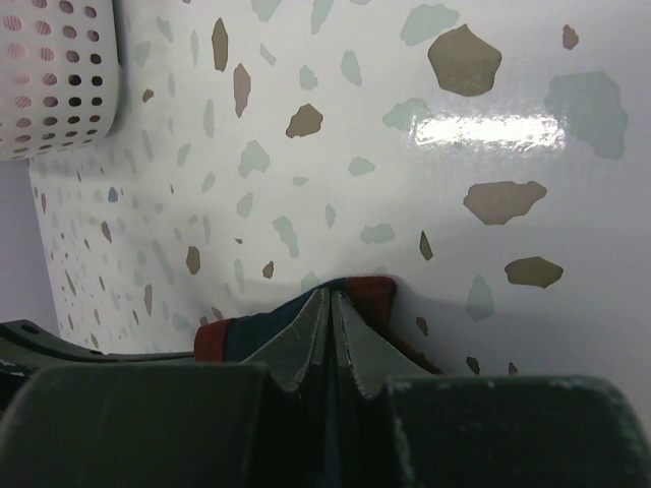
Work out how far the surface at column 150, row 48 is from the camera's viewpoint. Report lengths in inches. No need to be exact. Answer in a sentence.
The surface at column 150, row 48 is at a depth of 8 inches.
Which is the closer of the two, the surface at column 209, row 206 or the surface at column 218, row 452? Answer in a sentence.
Of the two, the surface at column 209, row 206 and the surface at column 218, row 452, the one nearest the camera is the surface at column 218, row 452.
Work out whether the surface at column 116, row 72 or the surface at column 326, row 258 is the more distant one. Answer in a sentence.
Depth comparison of the surface at column 116, row 72 and the surface at column 326, row 258: the farther is the surface at column 116, row 72.
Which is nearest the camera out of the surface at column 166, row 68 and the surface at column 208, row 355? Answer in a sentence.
Between the surface at column 166, row 68 and the surface at column 208, row 355, the lens is nearest to the surface at column 208, row 355.
